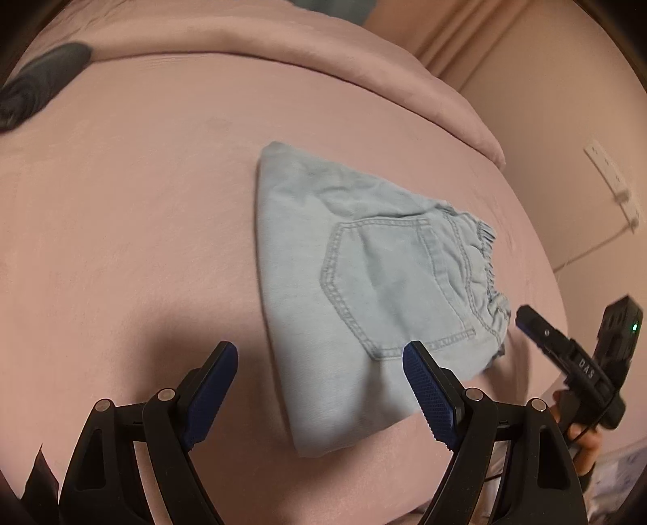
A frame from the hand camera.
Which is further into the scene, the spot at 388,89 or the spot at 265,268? The spot at 388,89
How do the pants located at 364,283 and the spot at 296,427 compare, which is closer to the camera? The spot at 296,427
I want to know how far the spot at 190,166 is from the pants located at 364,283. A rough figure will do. Approx. 6 inches
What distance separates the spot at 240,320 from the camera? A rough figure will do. Approx. 5 inches
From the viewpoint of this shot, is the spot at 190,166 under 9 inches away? Yes
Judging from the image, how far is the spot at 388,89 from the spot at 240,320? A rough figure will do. Approx. 21 inches
